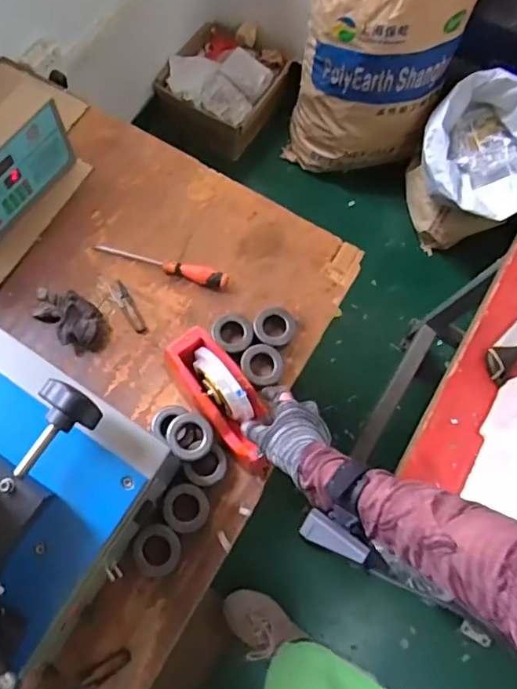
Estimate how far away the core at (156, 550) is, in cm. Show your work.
Edges: (156, 523), (156, 577)
Real size across the line of sight ≈ 7.1 cm
Size in the image = 577 − 523 = 54 px
Focal length ≈ 520 px
Distance from the camera = focal length × real size / size in the image = 520 × 7.1 / 54 = 68.4 cm
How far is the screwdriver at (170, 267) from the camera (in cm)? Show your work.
Edges: (99, 244), (226, 287)
Real size across the line of sight ≈ 21.4 cm
Size in the image = √((226 − 99)² + (287 − 244)²) = 134 px
Distance from the camera = focal length × real size / size in the image = 520 × 21.4 / 134 = 83.0 cm
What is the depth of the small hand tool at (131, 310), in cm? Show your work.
Edges: (112, 282), (146, 332)
Real size across the line of sight ≈ 9.6 cm
Size in the image = √((146 − 112)² + (332 − 282)²) = 60 px
Distance from the camera = focal length × real size / size in the image = 520 × 9.6 / 60 = 83.2 cm
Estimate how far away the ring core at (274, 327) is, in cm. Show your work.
Edges: (253, 327), (296, 327)
Real size across the line of sight ≈ 6.5 cm
Size in the image = 296 − 253 = 43 px
Distance from the camera = focal length × real size / size in the image = 520 × 6.5 / 43 = 78.6 cm
